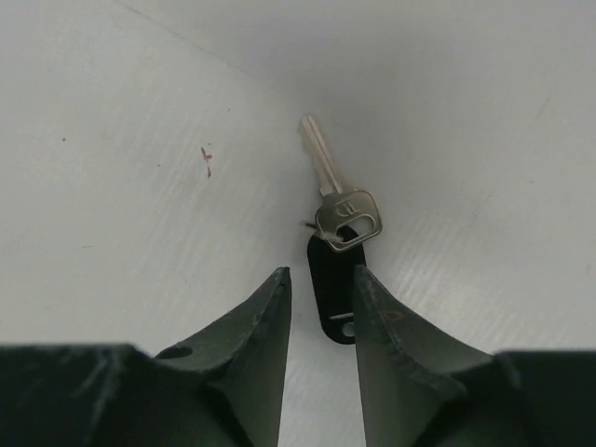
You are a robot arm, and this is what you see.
The black key @ [332, 284] lies at a distance from pixel [493, 231] of about 6.6 cm.
Along the camera's viewing axis, the black key @ [332, 284] is 15.4 cm out.
From the lens, pixel [135, 256] is about 16.8 cm away.
The estimated depth of pixel [326, 383] from the camera is 16.6 cm.
Measured in 3D, the distance from pixel [420, 83] to pixel [135, 256] is 13.2 cm.
Straight-line distance, pixel [528, 28] to pixel [23, 206]: 20.9 cm.
From where the picture was taken, pixel [493, 231] is about 15.3 cm away.
